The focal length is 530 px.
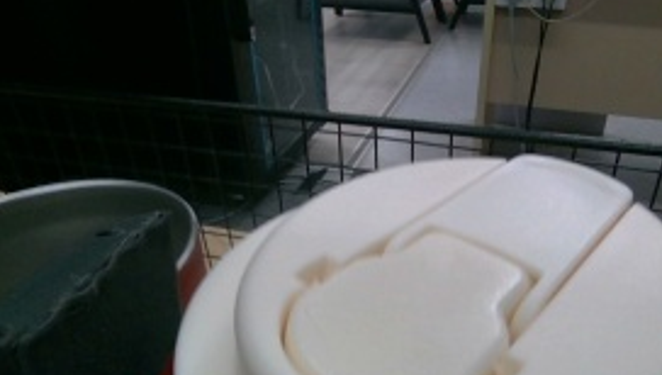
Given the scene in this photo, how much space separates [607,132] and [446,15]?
187.2 cm

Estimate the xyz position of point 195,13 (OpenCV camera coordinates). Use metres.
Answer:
(-0.293, -0.385, 1.215)

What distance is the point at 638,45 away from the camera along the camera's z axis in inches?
48.51

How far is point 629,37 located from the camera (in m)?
1.232

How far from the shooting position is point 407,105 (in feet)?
7.583

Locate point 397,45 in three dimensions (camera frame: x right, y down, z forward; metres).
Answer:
(0.402, -0.839, 3.103)

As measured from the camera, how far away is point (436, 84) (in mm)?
2531

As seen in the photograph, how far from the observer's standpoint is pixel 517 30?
1.317m

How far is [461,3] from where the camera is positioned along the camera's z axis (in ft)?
11.157

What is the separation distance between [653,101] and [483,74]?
1.464 feet

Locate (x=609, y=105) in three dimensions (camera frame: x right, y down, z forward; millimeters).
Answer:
(740, -217, 1327)

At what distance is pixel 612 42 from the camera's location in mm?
1249

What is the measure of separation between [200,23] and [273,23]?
1.173 feet

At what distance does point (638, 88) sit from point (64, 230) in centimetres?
142.8

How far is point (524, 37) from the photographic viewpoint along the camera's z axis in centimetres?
132.0

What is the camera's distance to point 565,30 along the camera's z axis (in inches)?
50.12
